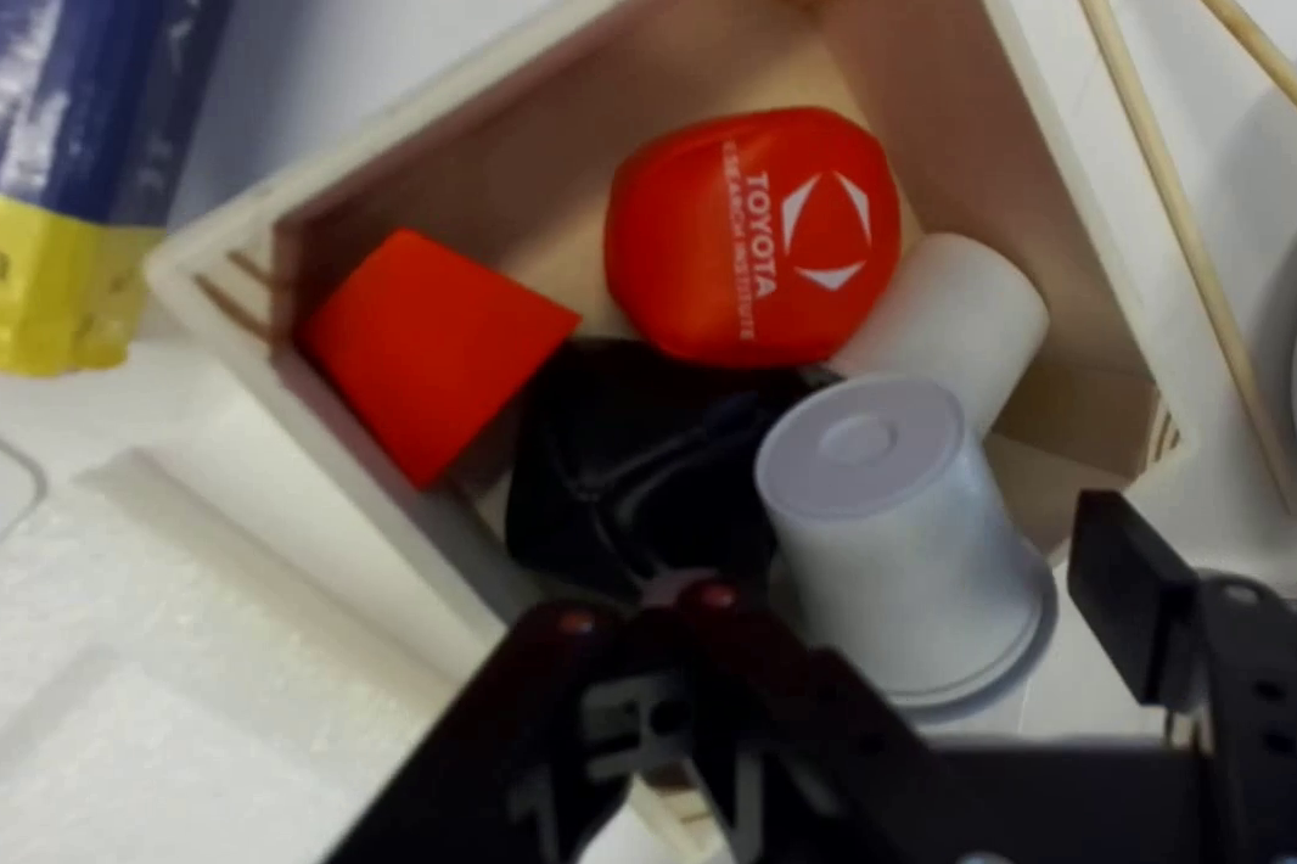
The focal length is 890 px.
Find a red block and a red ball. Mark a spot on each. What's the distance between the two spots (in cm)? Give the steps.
Red block: at (434, 354), depth ≈ 14.7 cm
Red ball: at (758, 237), depth ≈ 16.2 cm
Difference across the image ≈ 5.8 cm
Depth difference = 16.2 - 14.7 = 1.5 cm
Total distance = √(difference across the image² + depth difference²) = √(5.8² + 1.5²) = 6.0 cm
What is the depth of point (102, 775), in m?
0.18
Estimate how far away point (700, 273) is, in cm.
16.3
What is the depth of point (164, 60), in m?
0.14
